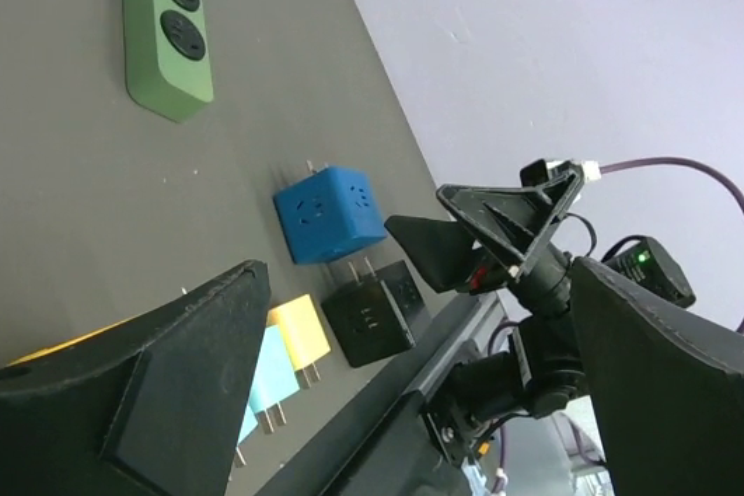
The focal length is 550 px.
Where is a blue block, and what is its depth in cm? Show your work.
Pixel: (329, 216)
Opposite edges: (285, 231), (373, 198)
Span in pixels = √((373 - 285)² + (231 - 198)²) = 94 px
Physical span ≈ 7.5 cm
Distance = focal length · physical span / span in pixels = 550 · 7.5 / 94 = 43.9 cm
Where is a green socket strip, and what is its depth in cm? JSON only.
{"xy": [168, 58], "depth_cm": 34.3}
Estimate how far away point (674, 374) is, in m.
0.09
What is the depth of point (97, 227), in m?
0.28
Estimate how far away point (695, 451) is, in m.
0.08
